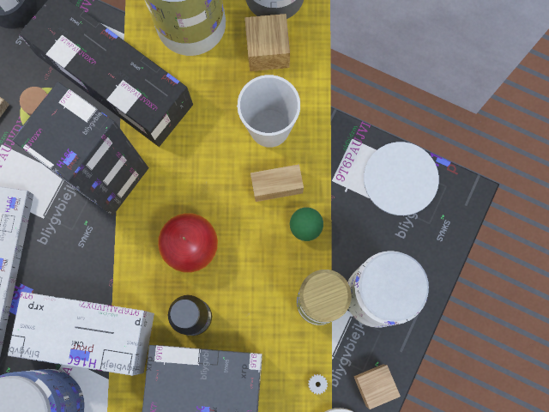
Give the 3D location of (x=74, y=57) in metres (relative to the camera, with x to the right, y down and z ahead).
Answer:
(-0.231, -0.172, 0.901)

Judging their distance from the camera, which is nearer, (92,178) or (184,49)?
(92,178)

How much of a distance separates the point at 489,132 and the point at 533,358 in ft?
1.55

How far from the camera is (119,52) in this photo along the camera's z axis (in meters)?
0.90

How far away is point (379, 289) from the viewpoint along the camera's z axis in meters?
0.78

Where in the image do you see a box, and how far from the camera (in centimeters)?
[82,148], 74.6 centimeters

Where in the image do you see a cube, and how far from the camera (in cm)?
(377, 386), 86.5 cm

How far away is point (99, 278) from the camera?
3.036 ft

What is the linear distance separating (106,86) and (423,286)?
16.58 inches

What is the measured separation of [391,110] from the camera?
1.65 meters

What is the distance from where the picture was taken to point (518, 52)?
1.32m

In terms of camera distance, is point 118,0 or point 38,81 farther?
point 118,0

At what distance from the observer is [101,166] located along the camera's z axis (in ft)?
2.61

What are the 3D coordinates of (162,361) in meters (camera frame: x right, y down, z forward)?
(-0.122, 0.170, 0.849)

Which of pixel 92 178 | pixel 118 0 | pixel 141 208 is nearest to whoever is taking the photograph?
pixel 92 178

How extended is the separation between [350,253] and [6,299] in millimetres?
404

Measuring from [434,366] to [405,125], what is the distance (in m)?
0.50

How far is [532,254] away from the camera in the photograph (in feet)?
5.24

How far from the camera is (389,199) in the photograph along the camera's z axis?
93.6cm
